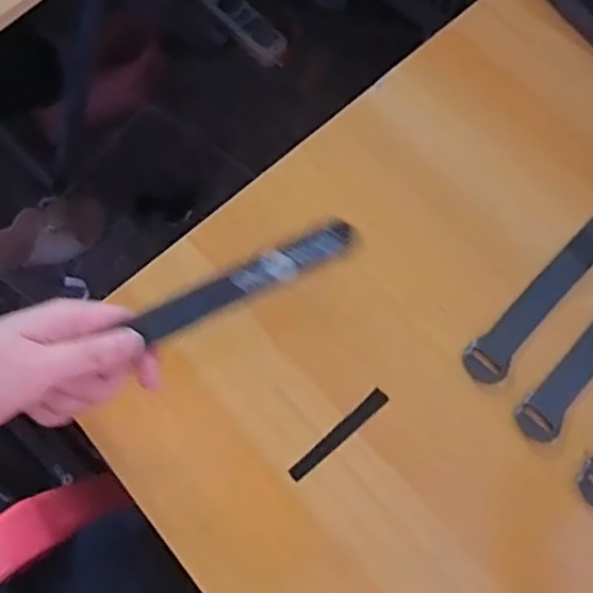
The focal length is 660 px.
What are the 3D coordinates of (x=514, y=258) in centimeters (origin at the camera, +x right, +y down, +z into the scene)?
(14.0, -2.6, 44.0)

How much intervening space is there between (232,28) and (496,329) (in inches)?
29.37

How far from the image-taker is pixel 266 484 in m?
0.392

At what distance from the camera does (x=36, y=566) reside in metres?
0.451

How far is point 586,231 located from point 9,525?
412 millimetres

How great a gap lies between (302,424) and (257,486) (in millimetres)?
44

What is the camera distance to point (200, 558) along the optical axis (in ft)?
1.244

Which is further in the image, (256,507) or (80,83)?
(80,83)

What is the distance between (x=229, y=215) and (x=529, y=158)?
212 millimetres

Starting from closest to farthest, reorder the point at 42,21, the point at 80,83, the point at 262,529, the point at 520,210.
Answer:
the point at 262,529
the point at 520,210
the point at 42,21
the point at 80,83

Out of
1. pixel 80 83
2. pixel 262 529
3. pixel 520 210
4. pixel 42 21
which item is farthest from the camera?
pixel 80 83

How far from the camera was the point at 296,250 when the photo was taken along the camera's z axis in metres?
0.341

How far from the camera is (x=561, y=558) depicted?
40.1cm

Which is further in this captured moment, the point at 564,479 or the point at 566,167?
the point at 566,167

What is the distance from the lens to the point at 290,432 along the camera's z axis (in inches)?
15.75

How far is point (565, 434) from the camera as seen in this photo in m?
0.408

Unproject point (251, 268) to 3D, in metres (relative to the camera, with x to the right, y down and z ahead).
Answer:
(-0.024, -0.015, 0.347)

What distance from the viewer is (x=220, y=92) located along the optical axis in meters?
1.100

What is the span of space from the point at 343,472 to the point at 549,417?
0.409 ft

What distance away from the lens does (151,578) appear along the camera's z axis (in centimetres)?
42.5

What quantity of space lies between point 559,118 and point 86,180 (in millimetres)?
645

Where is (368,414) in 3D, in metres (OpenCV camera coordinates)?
(0.041, 0.069, 0.405)

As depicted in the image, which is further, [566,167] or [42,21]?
[42,21]
